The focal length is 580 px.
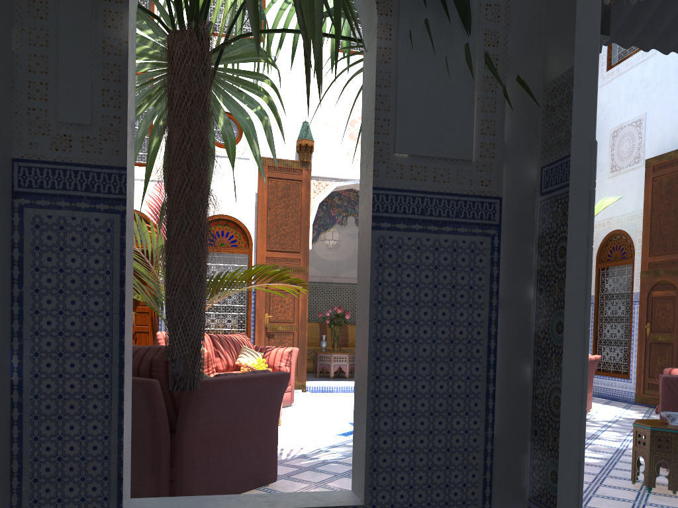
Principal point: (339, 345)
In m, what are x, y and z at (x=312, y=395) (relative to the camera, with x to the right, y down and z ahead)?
(-0.28, 0.53, 6.23)

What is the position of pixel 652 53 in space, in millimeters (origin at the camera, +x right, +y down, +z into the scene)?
(3236, -3020, 5986)

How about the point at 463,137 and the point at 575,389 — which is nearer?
the point at 575,389

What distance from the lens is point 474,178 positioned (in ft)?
6.03

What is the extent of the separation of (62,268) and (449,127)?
3.99 feet

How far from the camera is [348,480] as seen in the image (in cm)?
286

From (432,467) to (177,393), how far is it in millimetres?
1063

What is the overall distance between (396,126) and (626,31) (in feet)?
5.51

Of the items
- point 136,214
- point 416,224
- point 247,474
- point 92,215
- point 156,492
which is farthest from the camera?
point 136,214

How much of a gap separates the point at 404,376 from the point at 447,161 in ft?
2.26

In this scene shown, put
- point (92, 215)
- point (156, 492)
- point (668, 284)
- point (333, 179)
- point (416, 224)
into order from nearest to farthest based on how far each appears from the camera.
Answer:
point (92, 215) → point (416, 224) → point (156, 492) → point (668, 284) → point (333, 179)

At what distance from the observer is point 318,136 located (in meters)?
6.36

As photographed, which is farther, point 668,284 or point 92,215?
point 668,284

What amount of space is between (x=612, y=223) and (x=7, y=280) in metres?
6.50

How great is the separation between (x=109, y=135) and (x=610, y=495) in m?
2.56

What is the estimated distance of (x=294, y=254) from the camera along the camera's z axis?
20.6 feet

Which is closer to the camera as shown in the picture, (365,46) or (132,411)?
(365,46)

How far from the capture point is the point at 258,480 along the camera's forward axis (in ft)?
8.64

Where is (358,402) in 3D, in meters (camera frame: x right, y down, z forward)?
(0.06, 0.17, 1.72)

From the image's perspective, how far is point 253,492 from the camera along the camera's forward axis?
8.57 ft

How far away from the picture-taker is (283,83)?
6255 mm

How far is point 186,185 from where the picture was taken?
2.00 m

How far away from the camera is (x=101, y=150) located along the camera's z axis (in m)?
1.60
